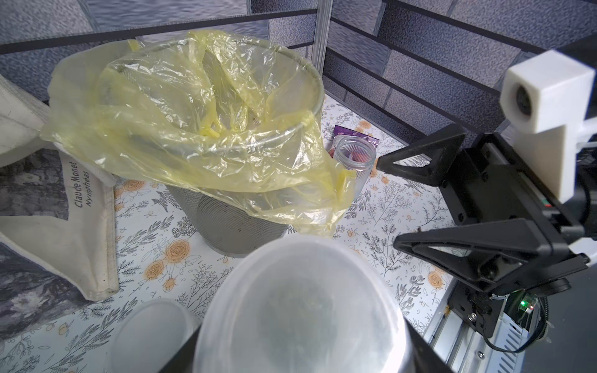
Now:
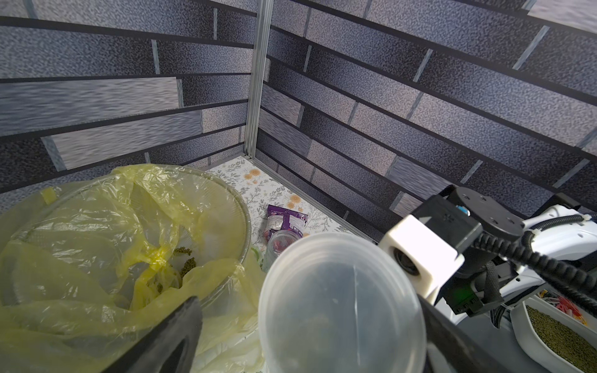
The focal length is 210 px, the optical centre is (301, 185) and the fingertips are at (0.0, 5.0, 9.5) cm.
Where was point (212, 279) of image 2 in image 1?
[283, 122]
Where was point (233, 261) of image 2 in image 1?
[306, 110]
